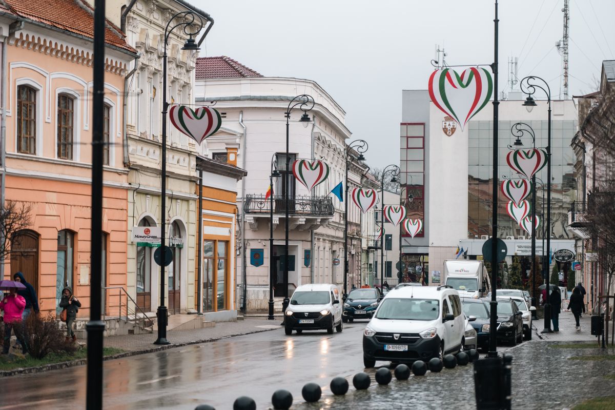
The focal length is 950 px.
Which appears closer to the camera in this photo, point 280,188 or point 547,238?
point 547,238

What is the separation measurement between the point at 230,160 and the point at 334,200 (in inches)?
625

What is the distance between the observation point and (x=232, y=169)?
45094 millimetres

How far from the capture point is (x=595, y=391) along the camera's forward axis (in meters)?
15.5

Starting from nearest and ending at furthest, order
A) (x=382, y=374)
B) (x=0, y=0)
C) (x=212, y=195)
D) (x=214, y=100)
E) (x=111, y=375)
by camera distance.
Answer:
(x=382, y=374) → (x=111, y=375) → (x=0, y=0) → (x=212, y=195) → (x=214, y=100)

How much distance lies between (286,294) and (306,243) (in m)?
10.4

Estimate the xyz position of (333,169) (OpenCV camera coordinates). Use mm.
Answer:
(1927, -2670, 70750)

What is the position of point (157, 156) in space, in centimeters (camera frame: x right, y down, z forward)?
(-568, -185, 3603)

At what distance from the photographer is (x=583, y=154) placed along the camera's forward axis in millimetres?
56938

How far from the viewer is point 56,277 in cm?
2814

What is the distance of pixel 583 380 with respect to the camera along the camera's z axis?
57.1 ft

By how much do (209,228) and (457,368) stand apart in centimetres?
2359

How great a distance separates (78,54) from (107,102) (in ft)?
8.57

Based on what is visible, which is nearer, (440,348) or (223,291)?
(440,348)

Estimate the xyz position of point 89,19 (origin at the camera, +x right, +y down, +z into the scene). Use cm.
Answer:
(-729, -620, 3178)

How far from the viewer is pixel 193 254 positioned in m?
40.1

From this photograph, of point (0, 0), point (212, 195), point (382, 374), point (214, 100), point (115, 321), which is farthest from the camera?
point (214, 100)

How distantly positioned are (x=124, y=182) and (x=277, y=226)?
2605cm

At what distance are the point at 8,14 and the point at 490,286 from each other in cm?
4004

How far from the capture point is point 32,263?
27.0 m

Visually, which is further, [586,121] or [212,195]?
[212,195]

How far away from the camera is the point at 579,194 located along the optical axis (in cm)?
6662

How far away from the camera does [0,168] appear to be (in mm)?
25188
